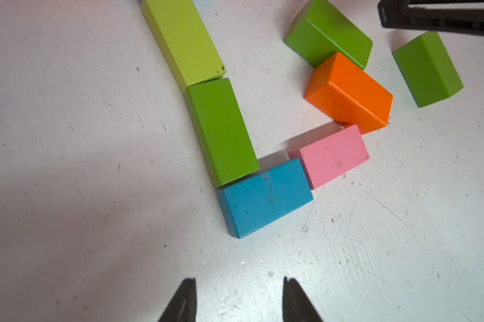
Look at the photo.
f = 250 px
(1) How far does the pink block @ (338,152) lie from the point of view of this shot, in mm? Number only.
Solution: 187
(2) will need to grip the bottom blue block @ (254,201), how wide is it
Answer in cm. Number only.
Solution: 2.9
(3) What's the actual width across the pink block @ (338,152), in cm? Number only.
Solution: 2.8
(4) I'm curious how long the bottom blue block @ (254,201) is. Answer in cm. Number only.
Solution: 6.0
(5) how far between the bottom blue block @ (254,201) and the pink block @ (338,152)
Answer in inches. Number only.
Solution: 3.0
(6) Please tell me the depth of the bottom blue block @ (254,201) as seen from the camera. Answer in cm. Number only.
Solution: 15.6
